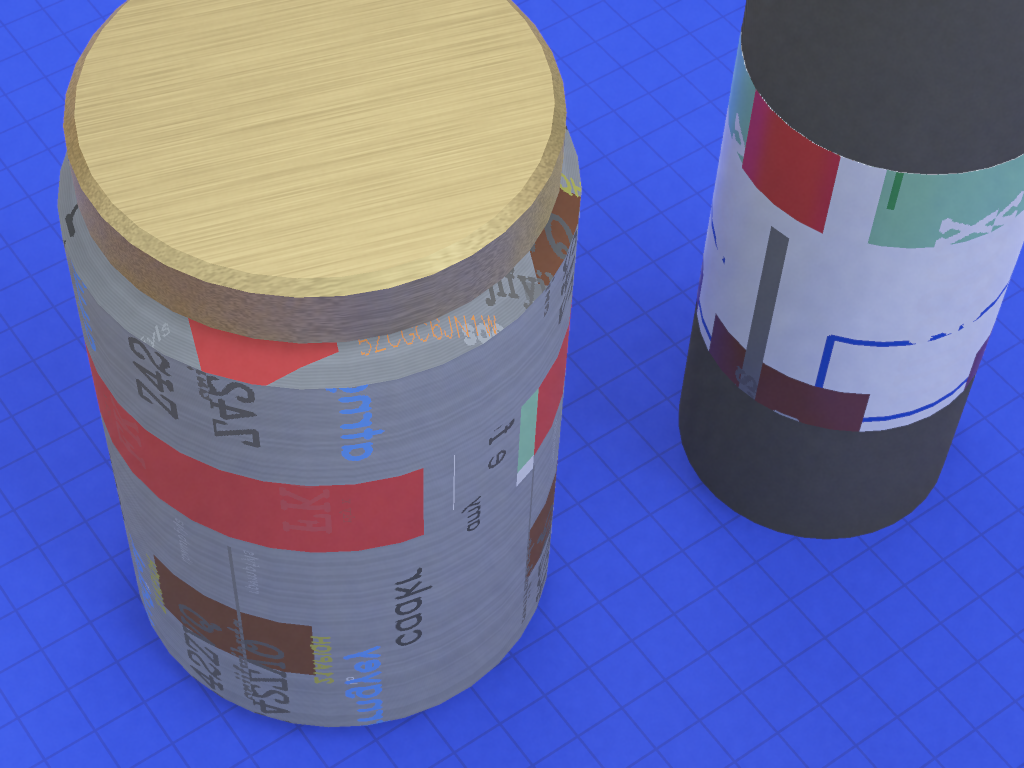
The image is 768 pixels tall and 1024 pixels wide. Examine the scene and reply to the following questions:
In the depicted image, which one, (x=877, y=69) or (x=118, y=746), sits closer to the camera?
(x=877, y=69)

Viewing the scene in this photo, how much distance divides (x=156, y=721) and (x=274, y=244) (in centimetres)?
14.1

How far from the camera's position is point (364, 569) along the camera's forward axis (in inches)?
14.07

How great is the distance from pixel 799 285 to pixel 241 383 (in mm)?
116

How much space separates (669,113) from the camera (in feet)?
1.690

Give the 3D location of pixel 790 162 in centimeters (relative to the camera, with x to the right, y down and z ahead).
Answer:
(4.9, -3.9, 35.9)

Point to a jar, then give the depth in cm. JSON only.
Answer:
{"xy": [327, 334], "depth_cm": 30.9}

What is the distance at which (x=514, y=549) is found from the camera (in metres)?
0.383

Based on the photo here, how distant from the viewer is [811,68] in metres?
0.341

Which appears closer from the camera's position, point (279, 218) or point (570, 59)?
point (279, 218)

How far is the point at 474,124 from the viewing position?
1.054 ft

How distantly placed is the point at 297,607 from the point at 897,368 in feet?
0.402

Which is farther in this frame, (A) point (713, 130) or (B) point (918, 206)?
(A) point (713, 130)

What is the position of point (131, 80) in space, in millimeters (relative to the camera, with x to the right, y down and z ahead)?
(-60, -48, 325)

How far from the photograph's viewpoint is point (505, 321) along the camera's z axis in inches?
12.70

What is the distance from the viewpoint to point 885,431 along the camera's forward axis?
1.344ft

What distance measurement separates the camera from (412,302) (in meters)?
0.308
